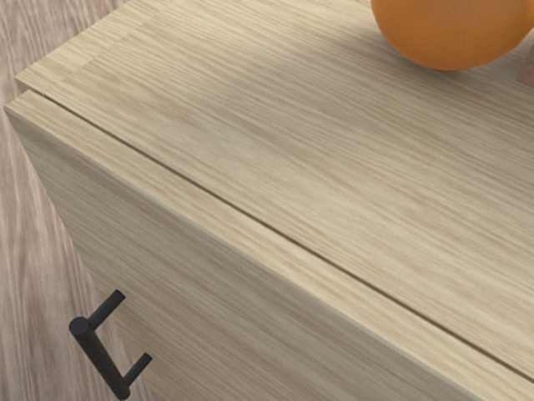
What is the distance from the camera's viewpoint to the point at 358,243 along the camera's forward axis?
0.178 m

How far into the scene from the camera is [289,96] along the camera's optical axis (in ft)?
0.728

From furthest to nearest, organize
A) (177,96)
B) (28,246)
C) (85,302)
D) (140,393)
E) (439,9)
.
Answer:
(28,246) → (85,302) → (140,393) → (177,96) → (439,9)

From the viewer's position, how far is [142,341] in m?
0.372

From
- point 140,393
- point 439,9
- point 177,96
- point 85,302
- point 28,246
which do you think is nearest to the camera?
point 439,9

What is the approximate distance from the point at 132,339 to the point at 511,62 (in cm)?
30.8

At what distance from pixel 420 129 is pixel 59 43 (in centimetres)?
76.5

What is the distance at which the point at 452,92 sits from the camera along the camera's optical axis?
0.225 metres

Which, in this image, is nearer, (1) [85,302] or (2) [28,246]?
(1) [85,302]

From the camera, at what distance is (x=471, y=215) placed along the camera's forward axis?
186 millimetres

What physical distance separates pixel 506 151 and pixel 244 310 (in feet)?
0.394

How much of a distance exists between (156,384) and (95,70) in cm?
32.3

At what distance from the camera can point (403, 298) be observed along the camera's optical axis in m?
0.166

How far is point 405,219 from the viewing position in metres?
0.185

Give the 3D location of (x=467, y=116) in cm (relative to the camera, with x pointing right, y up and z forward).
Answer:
(8.3, 3.4, 21.6)

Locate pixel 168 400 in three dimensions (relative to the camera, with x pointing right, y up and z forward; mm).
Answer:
(-92, -185, 487)

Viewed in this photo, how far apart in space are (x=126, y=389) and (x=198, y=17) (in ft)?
0.864

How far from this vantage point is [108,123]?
0.691 feet

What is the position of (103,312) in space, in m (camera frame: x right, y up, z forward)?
(-0.094, -0.065, 0.302)

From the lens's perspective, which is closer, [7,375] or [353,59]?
[353,59]

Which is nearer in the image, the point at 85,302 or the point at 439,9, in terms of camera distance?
the point at 439,9

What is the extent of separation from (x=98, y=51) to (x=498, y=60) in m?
0.181

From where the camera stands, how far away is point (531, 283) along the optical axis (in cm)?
17.0
